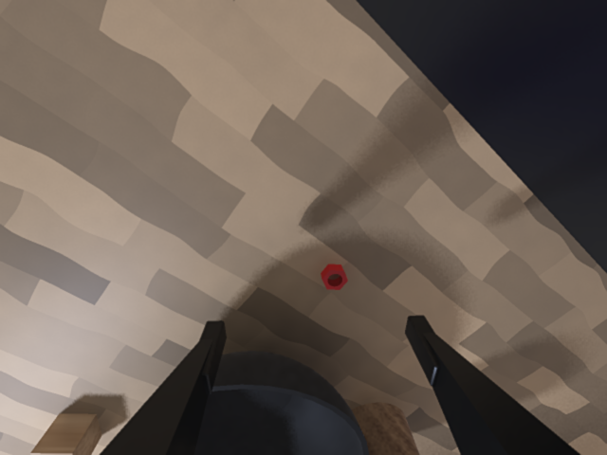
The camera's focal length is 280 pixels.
distance from fingertips to the cube? Measure in metres. Roughly is fine. 0.19 metres
Relative to the fingertips, is the bowl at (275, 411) or the nut nearer? the nut
How far should the end effector advance along its axis to be level with the point at (342, 202)? Measure in metres. Roughly is fine. 0.04 metres
Compute the left/right, up/down and forward/back components of the move to the point at (281, 82), in the hand frame. Measure in metres. Roughly is fine. 0.01 metres to the left / 0.10 metres up / 0.04 metres forward
What about the point at (521, 344), within 0.12 metres of the jaw tips? Return a boolean. false
Before approaching the point at (342, 202), how far must I move horizontally and vertically to be lined up? Measure in metres. Roughly is fine. 0.02 metres to the right / 0.05 metres up
